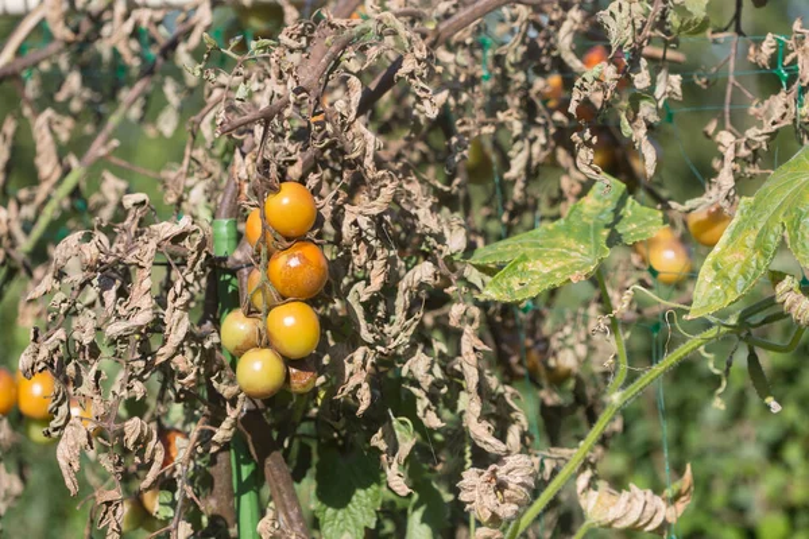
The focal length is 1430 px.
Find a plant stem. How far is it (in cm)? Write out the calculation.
Position in the image: (618, 337)
Endpoints: (599, 266), (619, 390)
Size in pixels = sqrt((619 - 599)^2 + (390 - 266)^2) = 126 px
True size ≈ 7.1 cm
Depth = focal length * true size / size in pixels = 1430 * 7.1 / 126 = 80.6 cm
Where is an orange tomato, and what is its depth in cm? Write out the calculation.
Position in the image: (298, 271)
Endpoints: (270, 280), (326, 262)
Size in pixels = sqrt((326 - 270)^2 + (280 - 262)^2) = 59 px
True size ≈ 3.1 cm
Depth = focal length * true size / size in pixels = 1430 * 3.1 / 59 = 75.1 cm
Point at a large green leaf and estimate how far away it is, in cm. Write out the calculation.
Position in the image: (566, 244)
Endpoints: (482, 293), (654, 209)
Size in pixels = sqrt((654 - 482)^2 + (293 - 209)^2) = 191 px
True size ≈ 11.2 cm
Depth = focal length * true size / size in pixels = 1430 * 11.2 / 191 = 83.9 cm
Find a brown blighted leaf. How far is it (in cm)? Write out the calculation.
Position in the image: (473, 379)
Endpoints: (461, 303), (486, 450)
Size in pixels = sqrt((486 - 461)^2 + (450 - 303)^2) = 149 px
True size ≈ 8.2 cm
Depth = focal length * true size / size in pixels = 1430 * 8.2 / 149 = 78.7 cm
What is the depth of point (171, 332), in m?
0.744
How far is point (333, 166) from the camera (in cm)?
83.1
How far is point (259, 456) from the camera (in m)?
0.806
